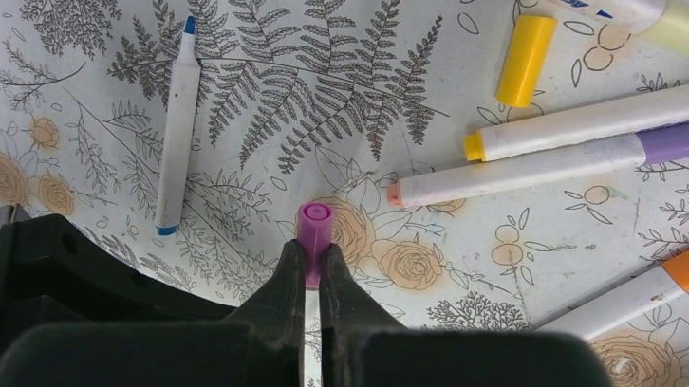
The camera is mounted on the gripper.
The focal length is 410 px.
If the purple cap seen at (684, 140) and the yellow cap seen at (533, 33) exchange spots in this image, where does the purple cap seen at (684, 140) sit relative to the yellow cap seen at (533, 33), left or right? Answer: Left.
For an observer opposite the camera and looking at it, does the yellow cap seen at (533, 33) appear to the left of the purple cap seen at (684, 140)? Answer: No.
